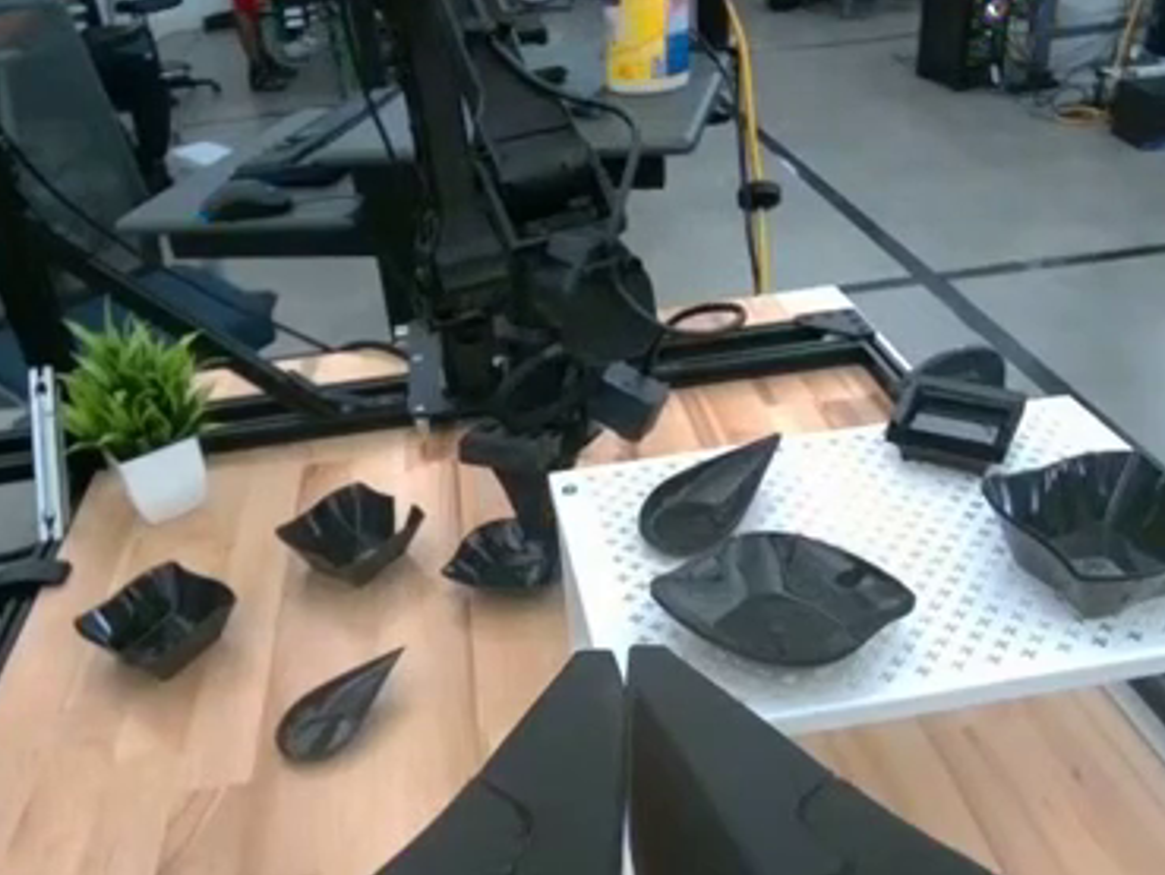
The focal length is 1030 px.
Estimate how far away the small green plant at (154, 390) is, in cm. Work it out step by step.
Real size ≈ 10.1 cm
Endpoints: (67, 390), (203, 390)
Apparent size = 203 - 67 = 136 px
Depth = focal length × real size / apparent size = 1030 × 10.1 / 136 = 76.5 cm
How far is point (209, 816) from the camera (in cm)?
58.2
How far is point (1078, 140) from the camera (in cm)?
398.8
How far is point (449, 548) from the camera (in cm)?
77.6
